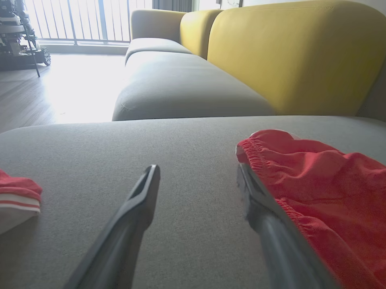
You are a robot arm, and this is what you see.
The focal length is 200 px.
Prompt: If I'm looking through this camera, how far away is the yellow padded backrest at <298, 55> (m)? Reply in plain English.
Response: The range from the camera to the yellow padded backrest at <298, 55> is 0.642 metres.

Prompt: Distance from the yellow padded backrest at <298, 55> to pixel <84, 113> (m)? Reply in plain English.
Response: From pixel <84, 113> to the yellow padded backrest at <298, 55> it is 1.287 metres.

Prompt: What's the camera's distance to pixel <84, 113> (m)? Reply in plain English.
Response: From the look of it, pixel <84, 113> is 1.342 metres from the camera.

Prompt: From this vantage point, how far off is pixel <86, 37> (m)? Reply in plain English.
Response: Pixel <86, 37> has a depth from the camera of 3.342 metres.

